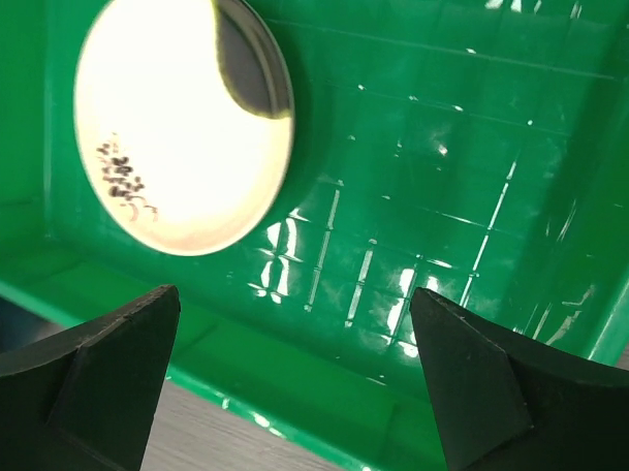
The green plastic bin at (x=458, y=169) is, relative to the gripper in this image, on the right.
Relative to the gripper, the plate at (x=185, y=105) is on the left.
